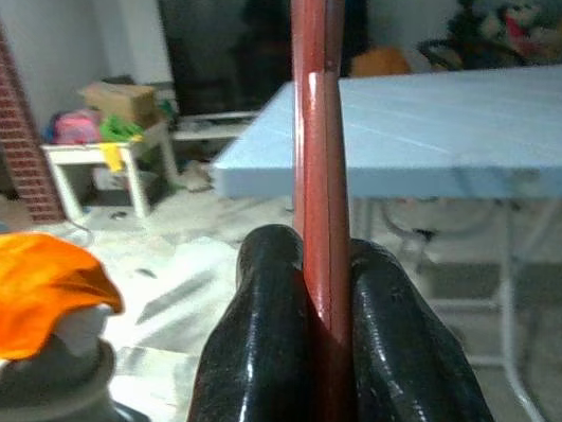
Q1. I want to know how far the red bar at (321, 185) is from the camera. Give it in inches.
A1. About 3.3 inches

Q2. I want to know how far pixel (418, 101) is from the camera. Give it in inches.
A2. About 33.8 inches

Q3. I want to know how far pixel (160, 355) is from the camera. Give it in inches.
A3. About 50.7 inches

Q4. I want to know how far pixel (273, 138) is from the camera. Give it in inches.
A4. About 26.7 inches

